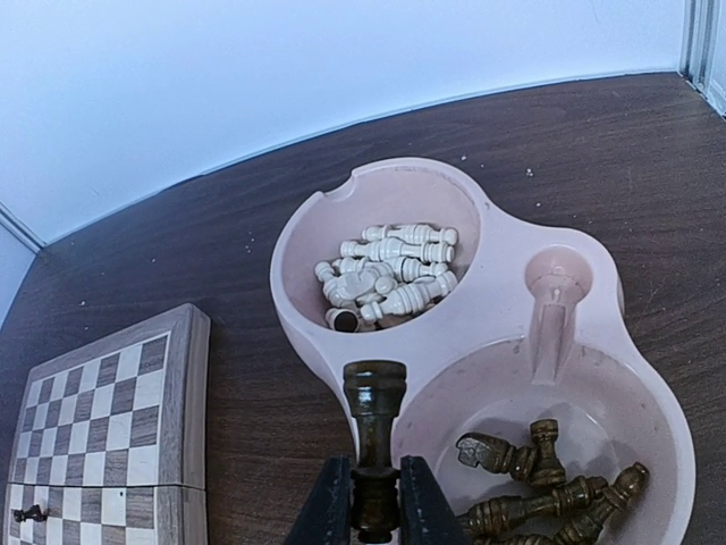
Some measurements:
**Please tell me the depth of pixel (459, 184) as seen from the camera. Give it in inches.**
Around 8.8 inches.

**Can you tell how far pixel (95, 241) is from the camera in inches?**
19.4 inches.

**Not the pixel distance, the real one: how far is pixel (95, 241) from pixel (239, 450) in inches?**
18.1 inches

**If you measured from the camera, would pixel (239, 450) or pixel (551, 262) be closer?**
I'd say pixel (551, 262).

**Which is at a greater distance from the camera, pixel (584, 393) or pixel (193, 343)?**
The more distant is pixel (193, 343).

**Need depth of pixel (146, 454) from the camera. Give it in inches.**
Roughly 8.3 inches from the viewpoint.

